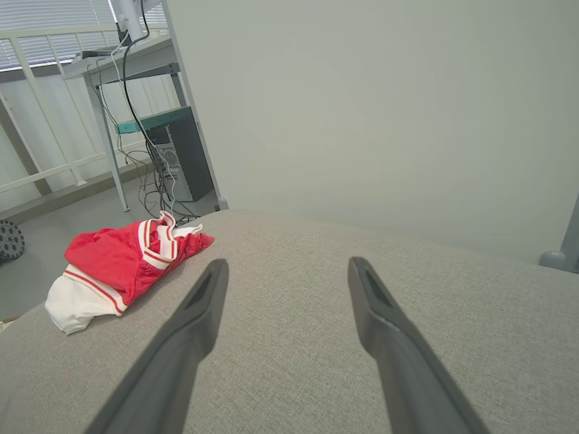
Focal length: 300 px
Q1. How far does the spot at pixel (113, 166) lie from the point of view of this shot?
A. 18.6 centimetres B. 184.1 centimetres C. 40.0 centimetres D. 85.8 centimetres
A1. B

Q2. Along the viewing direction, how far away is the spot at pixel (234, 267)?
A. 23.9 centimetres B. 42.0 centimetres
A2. B

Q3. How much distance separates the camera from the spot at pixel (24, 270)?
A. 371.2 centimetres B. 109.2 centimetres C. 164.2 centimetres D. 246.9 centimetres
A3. C

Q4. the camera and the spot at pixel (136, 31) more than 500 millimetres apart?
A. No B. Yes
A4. B

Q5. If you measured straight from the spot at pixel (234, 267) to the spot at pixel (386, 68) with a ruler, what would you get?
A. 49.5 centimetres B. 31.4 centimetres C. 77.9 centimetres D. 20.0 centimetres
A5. A

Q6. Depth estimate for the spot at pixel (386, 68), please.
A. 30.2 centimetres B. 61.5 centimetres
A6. B

